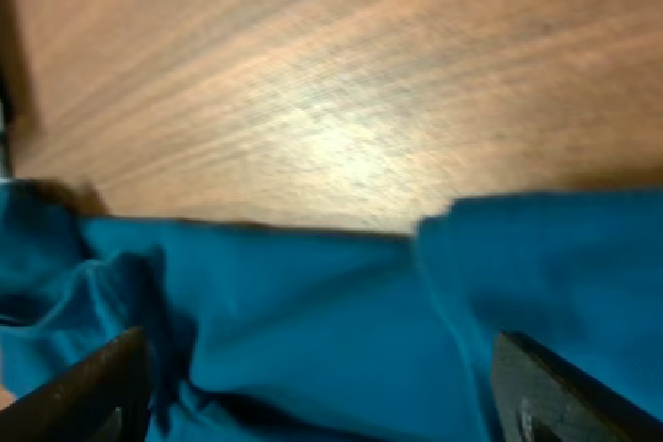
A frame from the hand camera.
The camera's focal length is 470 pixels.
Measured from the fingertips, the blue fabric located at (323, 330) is 8.8cm away.
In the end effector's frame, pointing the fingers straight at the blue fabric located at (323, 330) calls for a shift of 0.4cm left and 5.6cm down.
